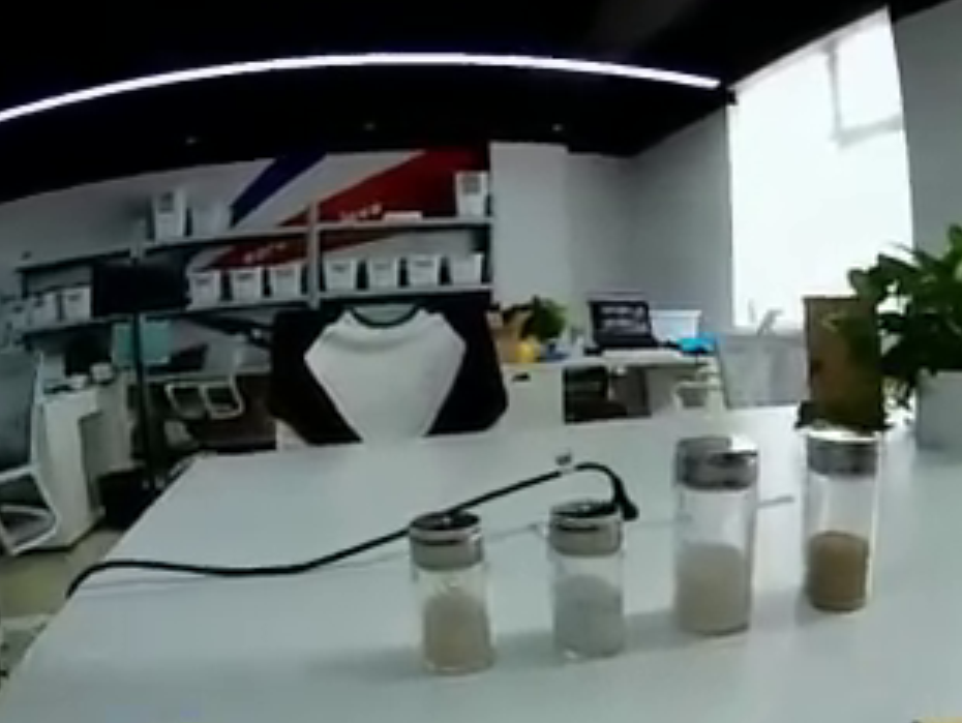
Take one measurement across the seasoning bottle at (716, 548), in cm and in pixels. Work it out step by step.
Real size ≈ 12.9 cm
Edges: (716, 435), (716, 634)
Size in pixels = 634 - 435 = 199 px
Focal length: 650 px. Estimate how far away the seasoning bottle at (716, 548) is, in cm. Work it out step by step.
Distance from the camera = focal length × real size / size in pixels = 650 × 12.9 / 199 = 42.1 cm
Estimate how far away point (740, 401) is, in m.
1.963
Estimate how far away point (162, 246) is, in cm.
412.8
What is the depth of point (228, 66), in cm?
278.6
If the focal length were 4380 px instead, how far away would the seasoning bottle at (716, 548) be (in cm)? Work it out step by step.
Distance from the camera = focal length × real size / size in pixels = 4380 × 12.9 / 199 = 283.9 cm
